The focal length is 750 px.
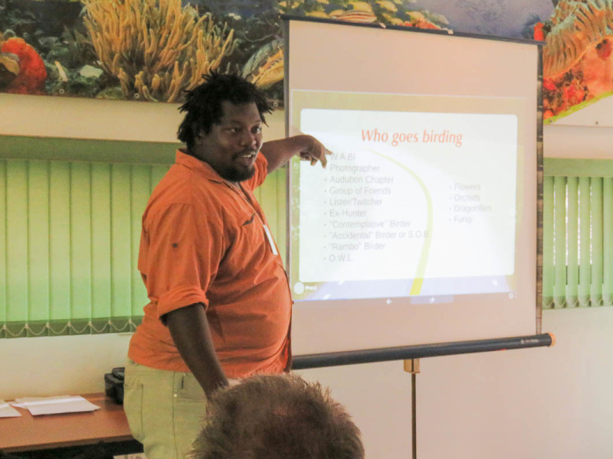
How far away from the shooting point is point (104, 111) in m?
2.73

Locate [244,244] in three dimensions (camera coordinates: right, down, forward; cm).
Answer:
(-15, 4, 178)

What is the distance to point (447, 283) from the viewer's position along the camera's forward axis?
8.63 feet

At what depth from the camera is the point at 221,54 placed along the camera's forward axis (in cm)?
279

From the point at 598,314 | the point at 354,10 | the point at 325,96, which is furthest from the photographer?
the point at 598,314

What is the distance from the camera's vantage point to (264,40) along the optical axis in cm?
285

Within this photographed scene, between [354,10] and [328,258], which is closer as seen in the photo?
[328,258]

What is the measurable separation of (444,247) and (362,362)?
1.60 ft

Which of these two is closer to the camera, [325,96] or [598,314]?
[325,96]

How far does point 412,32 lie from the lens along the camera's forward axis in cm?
258

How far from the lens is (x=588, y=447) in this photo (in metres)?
3.60

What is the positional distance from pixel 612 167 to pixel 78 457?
2.97m

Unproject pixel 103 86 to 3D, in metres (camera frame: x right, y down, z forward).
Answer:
(-0.72, -0.51, 2.68)

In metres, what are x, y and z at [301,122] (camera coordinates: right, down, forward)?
(-0.02, -0.34, 2.40)

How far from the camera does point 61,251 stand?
2.72m

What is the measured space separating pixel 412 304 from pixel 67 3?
1.58 metres

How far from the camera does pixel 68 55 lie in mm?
2623

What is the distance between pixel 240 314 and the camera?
5.85ft

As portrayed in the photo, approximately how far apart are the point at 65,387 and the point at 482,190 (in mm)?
1678

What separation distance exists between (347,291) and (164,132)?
95 centimetres

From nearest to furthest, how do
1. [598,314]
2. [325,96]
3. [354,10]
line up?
[325,96], [354,10], [598,314]

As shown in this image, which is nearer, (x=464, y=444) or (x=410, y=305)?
(x=410, y=305)

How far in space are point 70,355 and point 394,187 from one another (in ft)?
4.39
